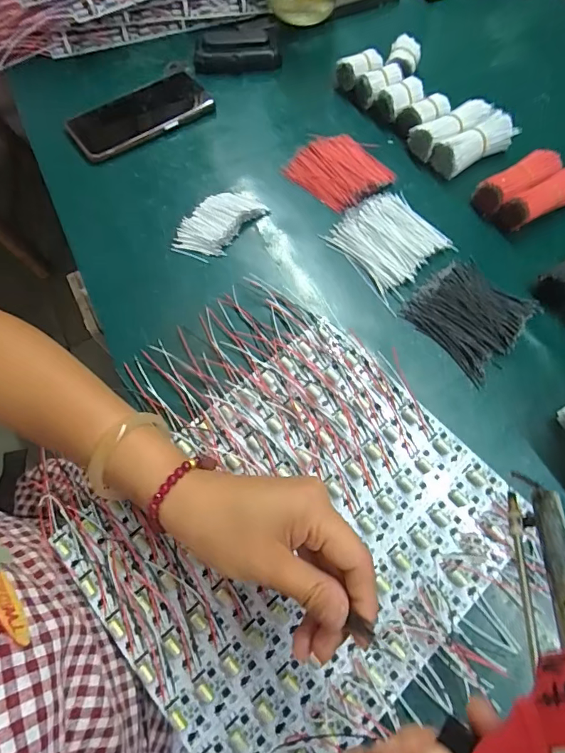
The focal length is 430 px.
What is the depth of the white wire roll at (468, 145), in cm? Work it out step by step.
Edge pixels: (431, 169), (513, 124)
True size ≈ 10.2 cm
Apparent size = sqrt((513 - 431)^2 + (169 - 124)^2) = 94 px
Depth = focal length * true size / apparent size = 430 * 10.2 / 94 = 46.7 cm
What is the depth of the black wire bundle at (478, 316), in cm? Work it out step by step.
Edge pixels: (427, 279), (511, 349)
True size ≈ 10.2 cm
Apparent size = sqrt((511 - 427)^2 + (349 - 279)^2) = 109 px
Depth = focal length * true size / apparent size = 430 * 10.2 / 109 = 40.2 cm
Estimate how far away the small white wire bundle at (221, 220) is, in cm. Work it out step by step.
Edge pixels: (185, 251), (249, 194)
True size ≈ 8.9 cm
Apparent size = sqrt((249 - 185)^2 + (251 - 194)^2) = 86 px
Depth = focal length * true size / apparent size = 430 * 8.9 / 86 = 44.5 cm
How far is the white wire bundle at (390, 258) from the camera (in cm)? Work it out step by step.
Edge pixels: (347, 210), (414, 281)
True size ≈ 9.8 cm
Apparent size = sqrt((414 - 347)^2 + (281 - 210)^2) = 98 px
Depth = focal length * true size / apparent size = 430 * 9.8 / 98 = 43.0 cm
